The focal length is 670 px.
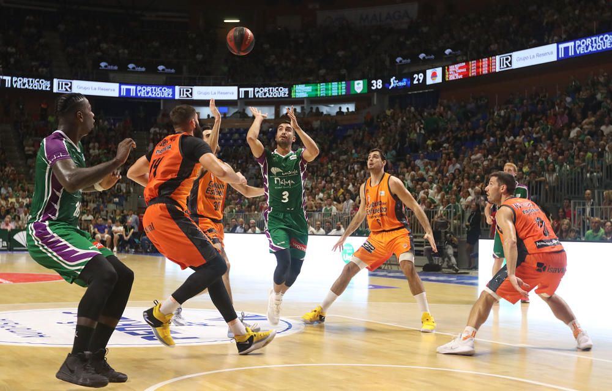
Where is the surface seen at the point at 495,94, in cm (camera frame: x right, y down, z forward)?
(836, -444, 2942)

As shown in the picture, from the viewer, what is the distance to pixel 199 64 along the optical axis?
36656 mm

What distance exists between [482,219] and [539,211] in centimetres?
1138

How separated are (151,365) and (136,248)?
20553 mm

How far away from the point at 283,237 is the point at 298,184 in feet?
2.27

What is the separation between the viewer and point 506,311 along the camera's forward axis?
9.51 metres

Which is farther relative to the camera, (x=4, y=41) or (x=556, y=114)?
(x=4, y=41)

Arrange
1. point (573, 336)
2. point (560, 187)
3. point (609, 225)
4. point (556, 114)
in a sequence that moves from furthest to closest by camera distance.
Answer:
point (556, 114) → point (560, 187) → point (609, 225) → point (573, 336)

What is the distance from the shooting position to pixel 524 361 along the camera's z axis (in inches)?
222

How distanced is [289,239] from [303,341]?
1.36m

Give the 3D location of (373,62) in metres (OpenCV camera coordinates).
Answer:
(3.29, -6.53, 32.72)

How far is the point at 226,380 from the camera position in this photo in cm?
468

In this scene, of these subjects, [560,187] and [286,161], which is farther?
[560,187]

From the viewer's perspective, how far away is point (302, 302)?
33.5 feet

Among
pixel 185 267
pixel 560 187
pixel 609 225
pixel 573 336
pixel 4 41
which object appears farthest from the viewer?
pixel 4 41

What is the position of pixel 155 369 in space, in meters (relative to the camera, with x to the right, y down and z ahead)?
(-1.14, 1.31, 5.05)

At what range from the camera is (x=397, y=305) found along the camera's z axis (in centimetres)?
989

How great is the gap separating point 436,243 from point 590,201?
12.6 feet

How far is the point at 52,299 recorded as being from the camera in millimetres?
9617

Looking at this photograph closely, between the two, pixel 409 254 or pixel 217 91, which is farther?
pixel 217 91

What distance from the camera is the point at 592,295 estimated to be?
32.0 feet

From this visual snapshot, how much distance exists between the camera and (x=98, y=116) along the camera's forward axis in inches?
1399

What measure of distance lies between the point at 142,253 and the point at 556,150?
581 inches
